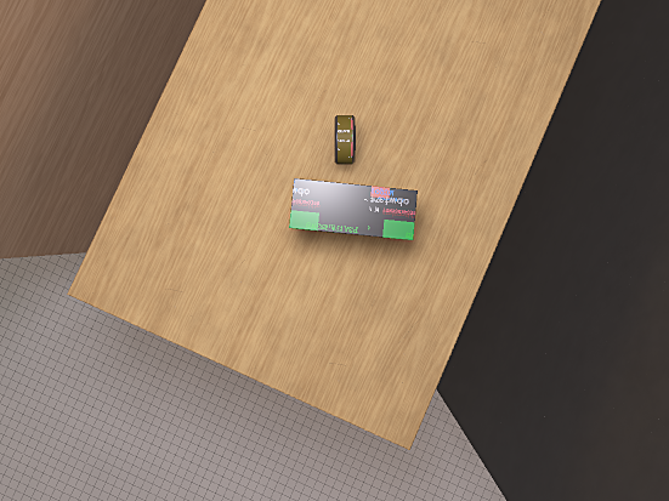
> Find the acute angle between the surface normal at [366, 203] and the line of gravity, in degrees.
0
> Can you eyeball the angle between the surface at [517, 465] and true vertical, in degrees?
0
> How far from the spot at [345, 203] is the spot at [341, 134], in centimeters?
13
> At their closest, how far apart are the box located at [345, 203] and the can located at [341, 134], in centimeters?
4
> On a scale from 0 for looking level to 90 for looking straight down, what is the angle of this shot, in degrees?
88
